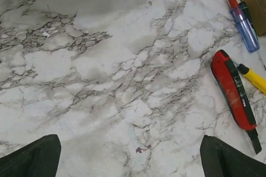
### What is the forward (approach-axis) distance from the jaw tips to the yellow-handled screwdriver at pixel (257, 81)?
27 centimetres

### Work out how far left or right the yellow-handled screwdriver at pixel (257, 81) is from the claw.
Right by 23 centimetres

